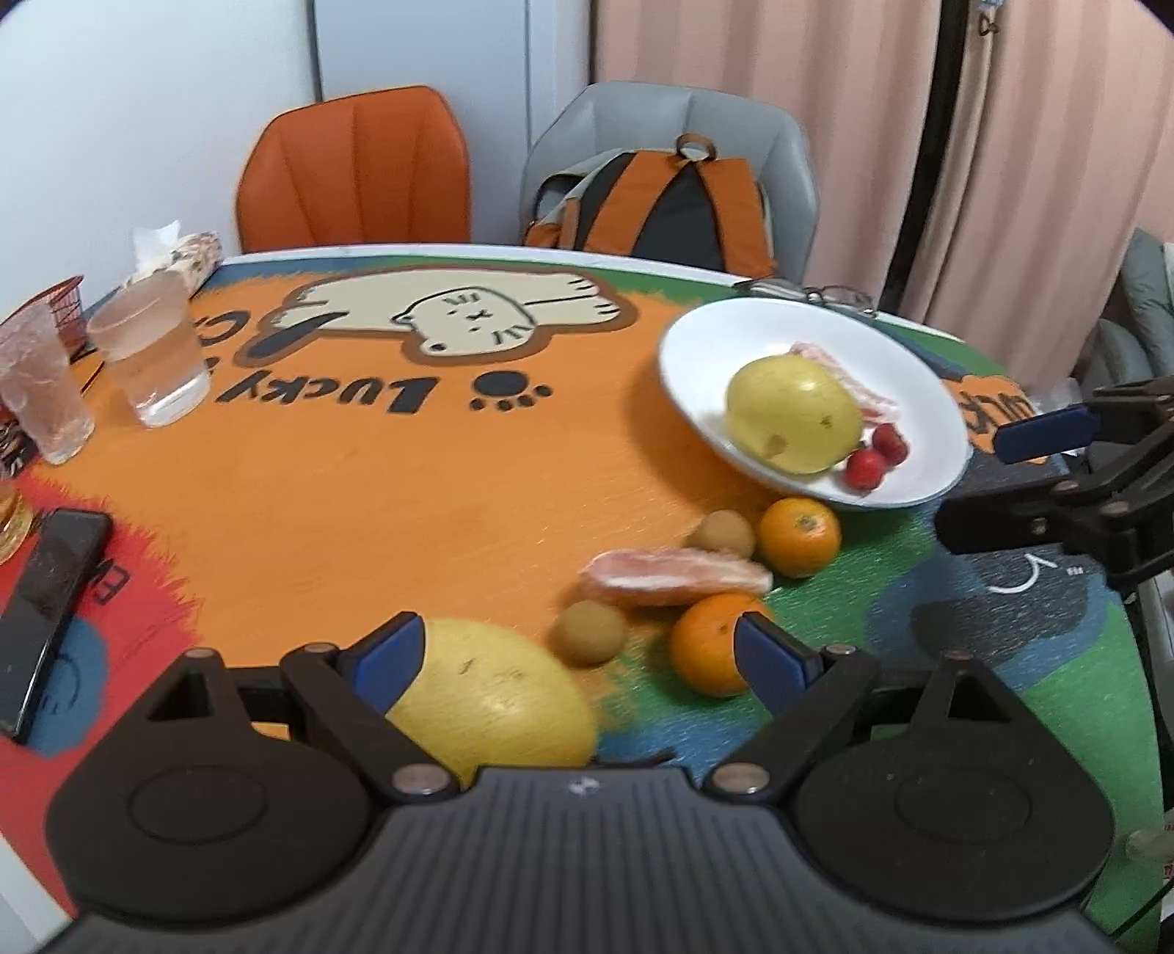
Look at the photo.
Prompt: Pick the farther one: the yellow pomelo at [789, 412] or the peeled citrus segment at [621, 577].
Response: I think the yellow pomelo.

Prompt: So how long's the peeled citrus segment at [621, 577]? Use inches.
Response: Somewhere around 3.1 inches.

Prompt: farther from camera: the white plate at [715, 339] or the small red fruit at [890, 445]?
Response: The white plate is more distant.

